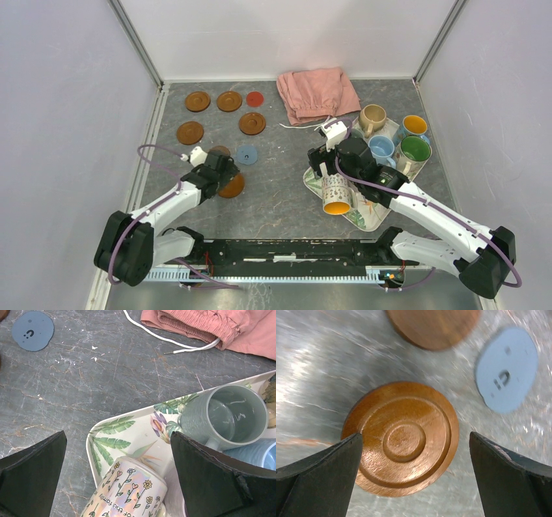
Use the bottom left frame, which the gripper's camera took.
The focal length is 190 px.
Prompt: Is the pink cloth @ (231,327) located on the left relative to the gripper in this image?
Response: No.

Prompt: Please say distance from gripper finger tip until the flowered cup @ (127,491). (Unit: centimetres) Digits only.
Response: 11.1

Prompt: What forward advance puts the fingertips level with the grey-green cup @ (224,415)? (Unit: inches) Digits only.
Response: 5.0

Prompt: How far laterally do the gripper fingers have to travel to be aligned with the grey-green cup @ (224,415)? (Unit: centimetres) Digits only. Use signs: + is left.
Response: -19.0

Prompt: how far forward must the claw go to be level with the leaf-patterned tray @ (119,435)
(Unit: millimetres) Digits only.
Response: 100

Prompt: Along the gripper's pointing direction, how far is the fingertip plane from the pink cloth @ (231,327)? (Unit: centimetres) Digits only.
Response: 25.5

